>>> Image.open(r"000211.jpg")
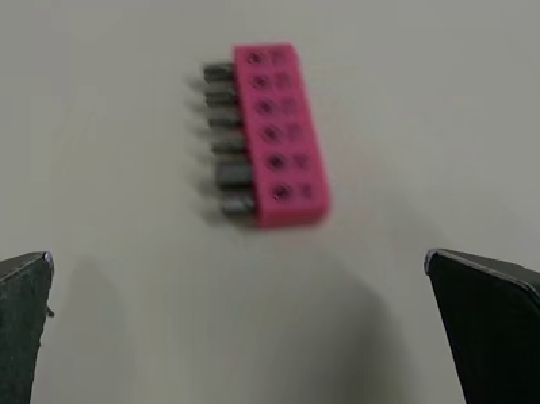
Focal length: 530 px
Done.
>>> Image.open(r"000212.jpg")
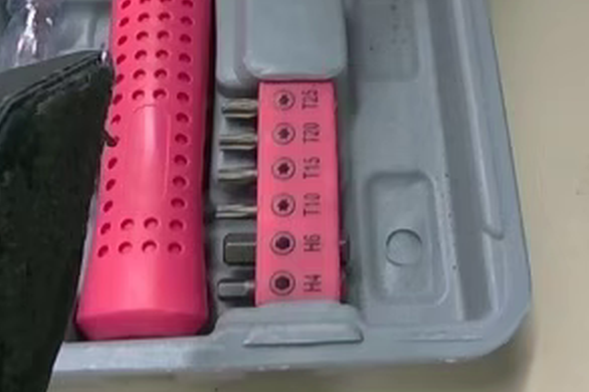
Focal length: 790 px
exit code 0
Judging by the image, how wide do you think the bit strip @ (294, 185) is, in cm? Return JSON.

{"result_cm": 1.6}

